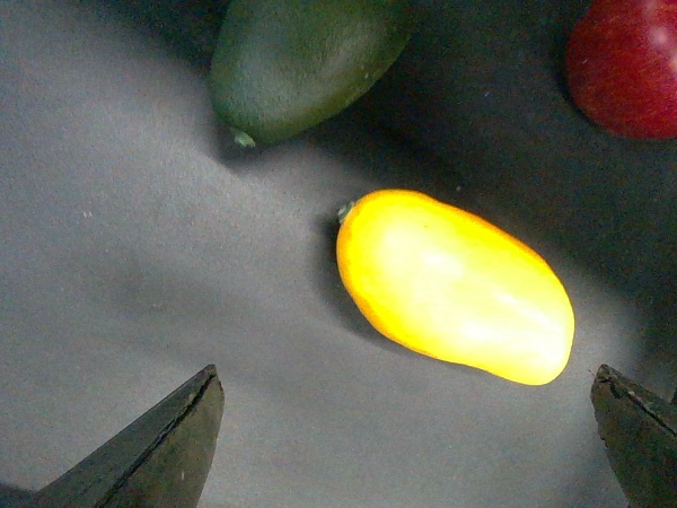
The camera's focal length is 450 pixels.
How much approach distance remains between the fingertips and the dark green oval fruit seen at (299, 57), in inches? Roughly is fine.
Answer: Roughly 3 in
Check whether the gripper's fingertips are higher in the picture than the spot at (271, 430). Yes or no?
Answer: Yes
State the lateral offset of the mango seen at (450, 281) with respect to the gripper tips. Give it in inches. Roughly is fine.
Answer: Right: 1 in
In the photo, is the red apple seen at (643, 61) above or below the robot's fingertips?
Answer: Above
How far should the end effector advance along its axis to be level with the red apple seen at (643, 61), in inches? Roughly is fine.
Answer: Roughly 5 in
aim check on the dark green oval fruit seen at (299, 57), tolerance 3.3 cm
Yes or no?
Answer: No
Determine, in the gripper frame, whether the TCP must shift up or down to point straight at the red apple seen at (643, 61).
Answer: Up
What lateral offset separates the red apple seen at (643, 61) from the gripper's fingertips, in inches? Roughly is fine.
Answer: Right: 4 in
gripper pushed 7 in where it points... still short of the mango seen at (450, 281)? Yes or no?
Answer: No
